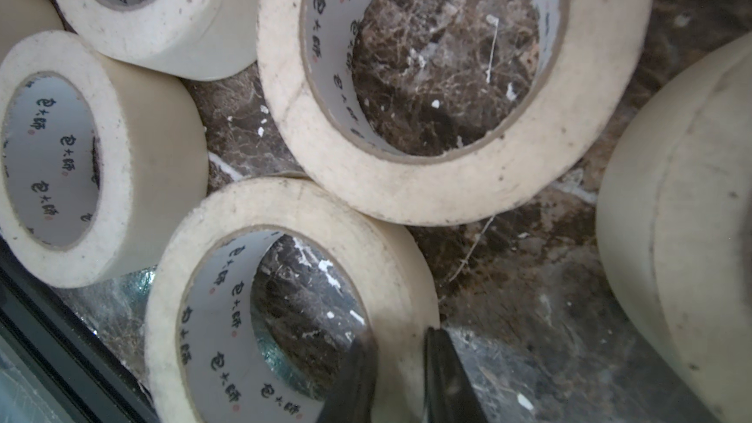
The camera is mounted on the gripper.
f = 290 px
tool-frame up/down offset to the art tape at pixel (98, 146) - up by 1.7 inches
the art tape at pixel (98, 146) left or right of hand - left
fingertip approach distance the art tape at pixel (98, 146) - 2.3 inches
